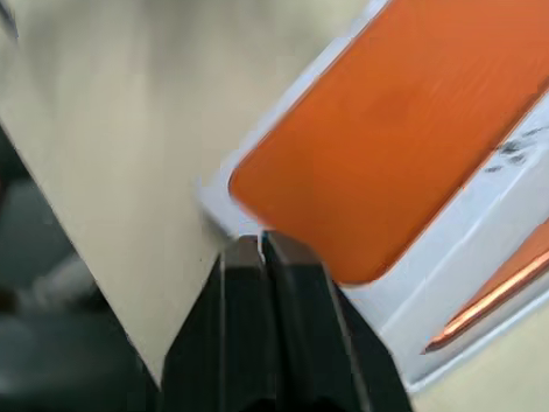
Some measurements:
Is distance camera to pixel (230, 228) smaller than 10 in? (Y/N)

Y

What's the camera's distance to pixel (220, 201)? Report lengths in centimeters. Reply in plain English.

From the lens, pixel (220, 201) is about 15 cm away.

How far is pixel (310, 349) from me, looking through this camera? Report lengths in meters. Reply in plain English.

The estimated depth of pixel (310, 349) from the camera is 0.06 m.

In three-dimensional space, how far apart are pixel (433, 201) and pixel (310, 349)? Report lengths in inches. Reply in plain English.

The 3D distance between pixel (433, 201) and pixel (310, 349) comes to 3 in.

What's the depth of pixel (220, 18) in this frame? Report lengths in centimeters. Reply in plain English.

Pixel (220, 18) sits 24 cm from the camera.

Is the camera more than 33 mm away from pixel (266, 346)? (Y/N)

Y

